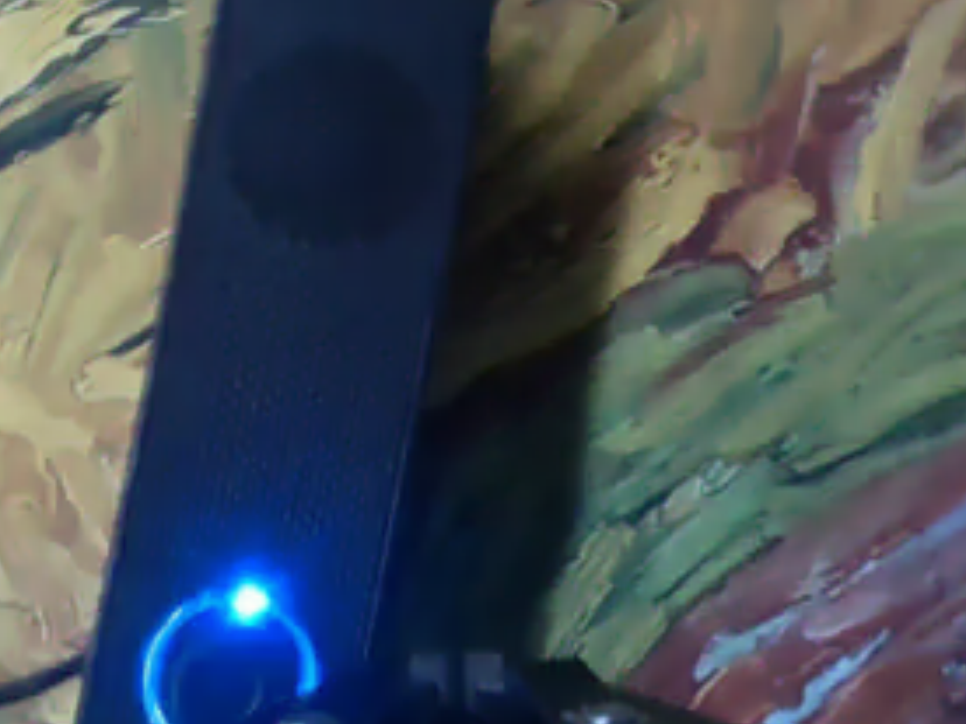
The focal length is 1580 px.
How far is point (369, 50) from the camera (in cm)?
31.6
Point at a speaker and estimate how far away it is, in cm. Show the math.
Location: (341, 106)
Edges: (156, 348), (420, 400)
Size in pixels = √((420 − 156)² + (400 − 348)²) = 269 px
True size ≈ 5.4 cm
Depth = focal length × true size / size in pixels = 1580 × 5.4 / 269 = 31.7 cm
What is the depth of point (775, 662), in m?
0.378
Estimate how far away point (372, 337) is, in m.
0.316
